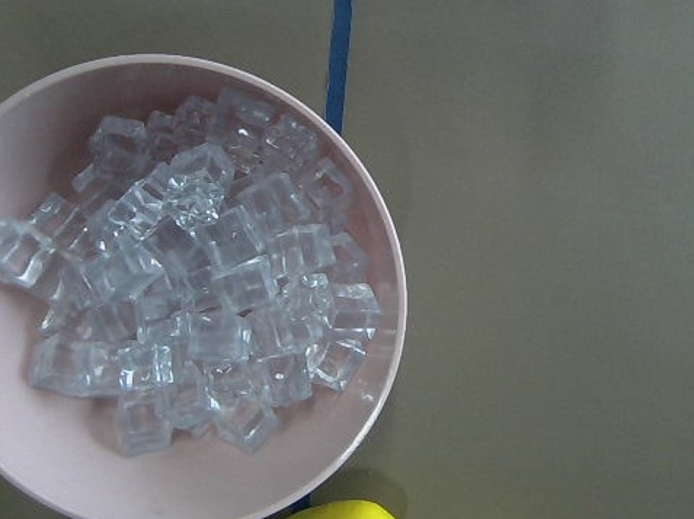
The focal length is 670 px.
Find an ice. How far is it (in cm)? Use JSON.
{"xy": [143, 426], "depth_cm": 32.8}
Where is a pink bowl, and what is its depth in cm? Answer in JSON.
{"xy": [47, 441], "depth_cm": 30.8}
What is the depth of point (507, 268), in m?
0.374
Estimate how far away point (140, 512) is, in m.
0.293
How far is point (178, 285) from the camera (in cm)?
31.3
